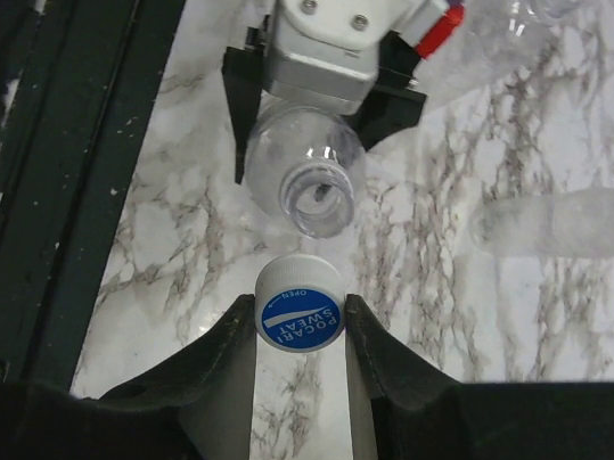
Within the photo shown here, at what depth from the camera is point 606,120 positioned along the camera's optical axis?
58.8cm

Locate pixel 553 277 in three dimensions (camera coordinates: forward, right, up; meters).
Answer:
(0.543, 0.307, -0.059)

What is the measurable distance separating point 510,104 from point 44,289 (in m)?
0.53

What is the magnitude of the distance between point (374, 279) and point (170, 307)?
202 mm

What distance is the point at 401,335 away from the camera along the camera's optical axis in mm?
467

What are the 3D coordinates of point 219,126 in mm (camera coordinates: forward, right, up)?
(415, -80, 94)

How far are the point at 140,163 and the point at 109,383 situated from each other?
18.7 cm

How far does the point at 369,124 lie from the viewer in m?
0.25

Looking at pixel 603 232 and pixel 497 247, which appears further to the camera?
pixel 497 247

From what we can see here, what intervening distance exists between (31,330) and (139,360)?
0.09 metres

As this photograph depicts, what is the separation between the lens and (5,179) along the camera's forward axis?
0.36 metres

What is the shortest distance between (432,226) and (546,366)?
0.24 meters

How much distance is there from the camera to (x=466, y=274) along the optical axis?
1.637 ft

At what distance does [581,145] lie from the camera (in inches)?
22.46

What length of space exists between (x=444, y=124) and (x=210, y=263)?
298mm

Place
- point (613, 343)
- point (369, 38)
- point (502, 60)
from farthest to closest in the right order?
point (613, 343) > point (502, 60) > point (369, 38)

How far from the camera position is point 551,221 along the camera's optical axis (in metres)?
0.39

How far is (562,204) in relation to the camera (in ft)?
1.27

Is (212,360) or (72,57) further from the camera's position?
(72,57)

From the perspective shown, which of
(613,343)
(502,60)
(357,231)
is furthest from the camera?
(613,343)

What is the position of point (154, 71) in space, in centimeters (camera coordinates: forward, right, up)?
(40.1, -13.4, 13.9)

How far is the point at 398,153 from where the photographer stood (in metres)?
0.48

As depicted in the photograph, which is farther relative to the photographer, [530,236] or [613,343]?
[613,343]
